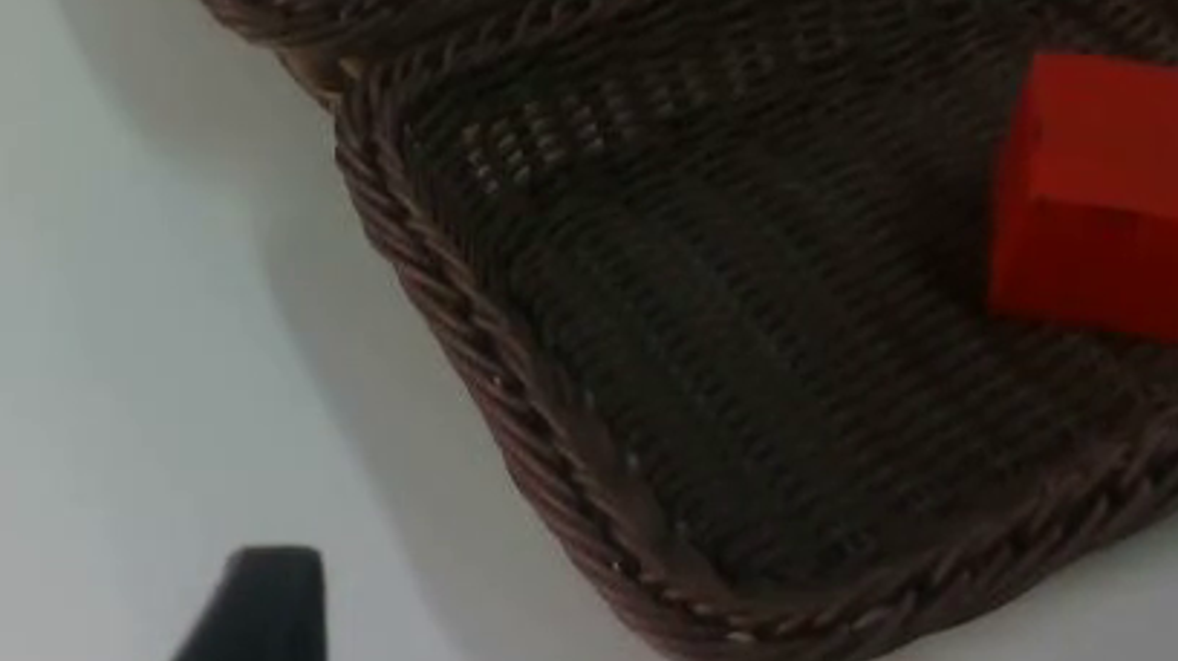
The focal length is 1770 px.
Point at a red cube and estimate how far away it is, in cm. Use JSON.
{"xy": [1124, 174], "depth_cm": 42.7}
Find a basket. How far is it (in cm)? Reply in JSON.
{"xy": [674, 197], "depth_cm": 49.1}
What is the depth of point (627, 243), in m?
0.480
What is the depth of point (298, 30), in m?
0.457
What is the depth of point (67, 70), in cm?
54.9
